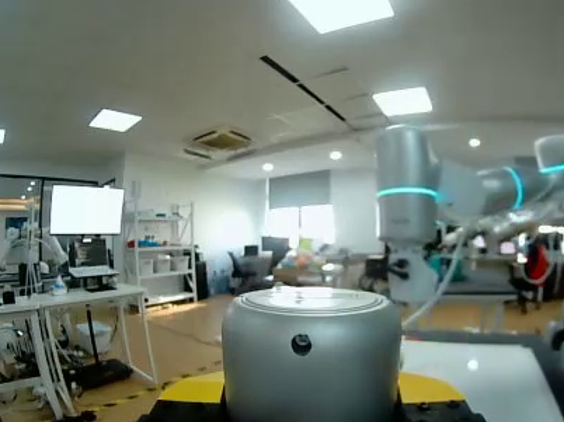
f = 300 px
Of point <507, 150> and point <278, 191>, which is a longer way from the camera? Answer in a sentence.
From the camera's viewpoint, the farther of point <507, 150> and point <278, 191> is point <278, 191>.
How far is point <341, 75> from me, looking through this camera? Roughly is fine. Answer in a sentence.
The camera is separated from point <341, 75> by 268 cm.
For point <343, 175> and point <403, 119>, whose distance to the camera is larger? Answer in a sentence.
As for point <343, 175> and point <403, 119>, the farther away is point <343, 175>.
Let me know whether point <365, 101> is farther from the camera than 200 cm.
yes
